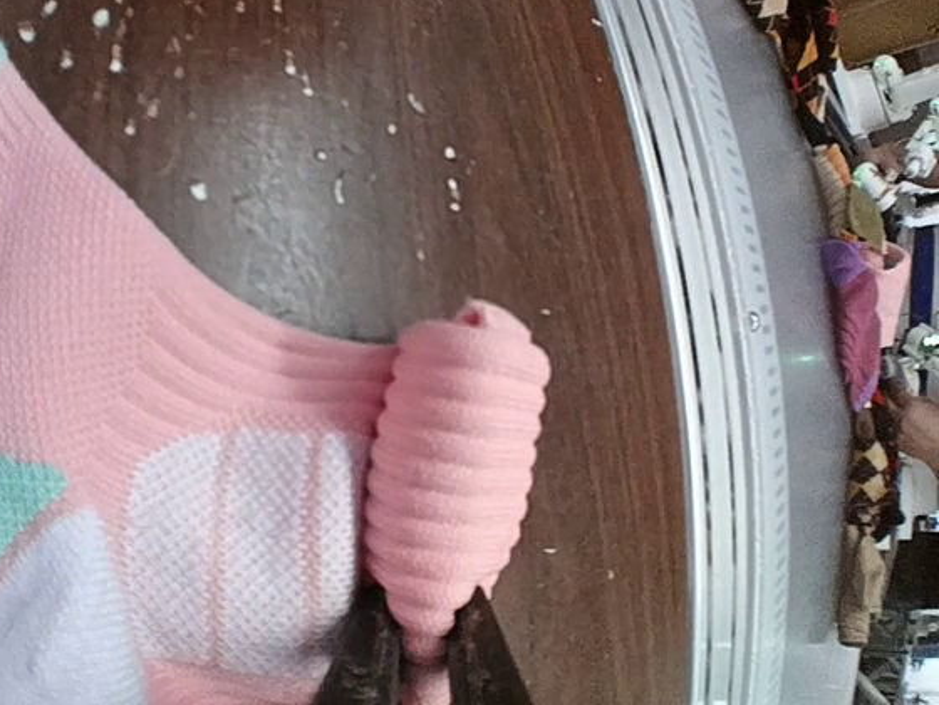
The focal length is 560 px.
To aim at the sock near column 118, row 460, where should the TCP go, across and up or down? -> Left 4 cm; up 4 cm.
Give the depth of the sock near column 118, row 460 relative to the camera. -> About 7 cm.
